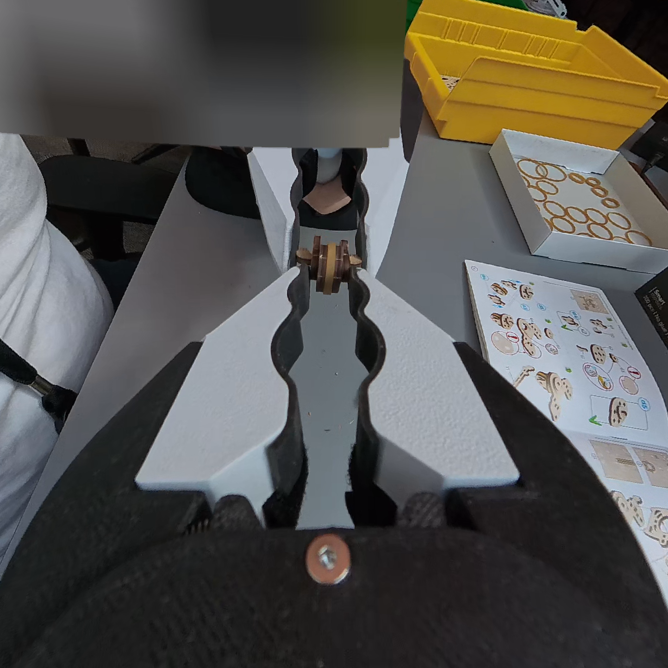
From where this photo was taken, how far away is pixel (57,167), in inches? The depth is 18.0 in.
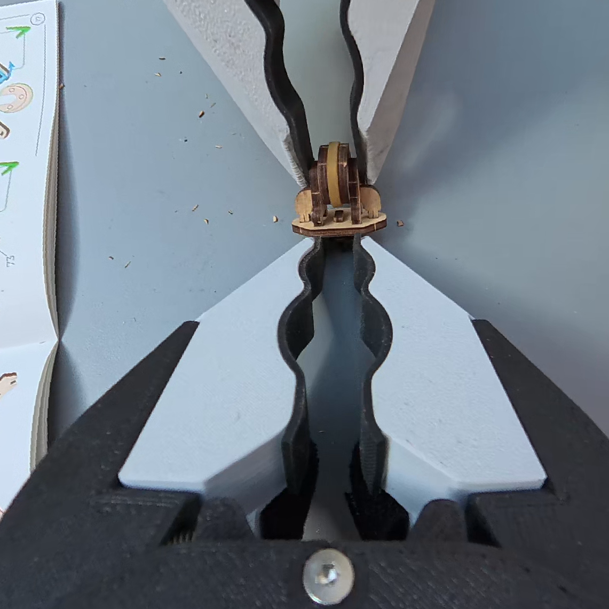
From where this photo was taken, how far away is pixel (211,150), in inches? The depth is 6.7 in.
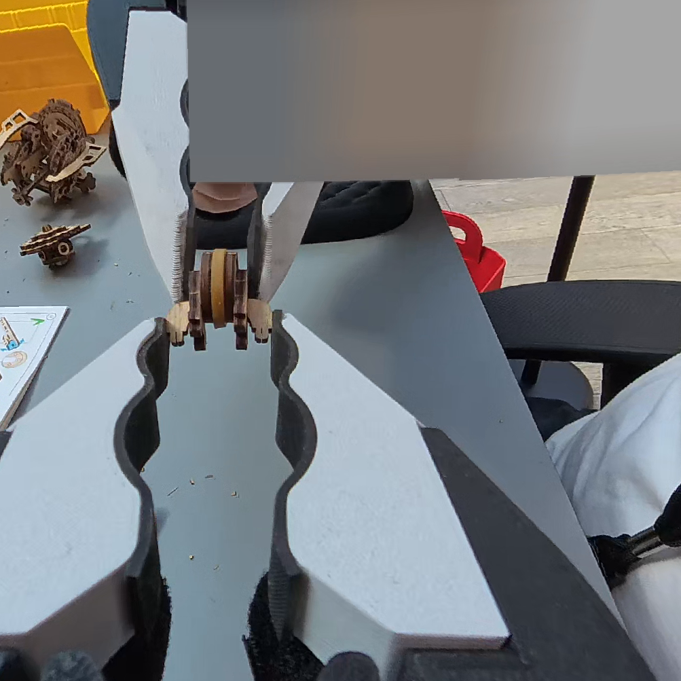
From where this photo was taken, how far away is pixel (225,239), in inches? The depth is 14.0 in.
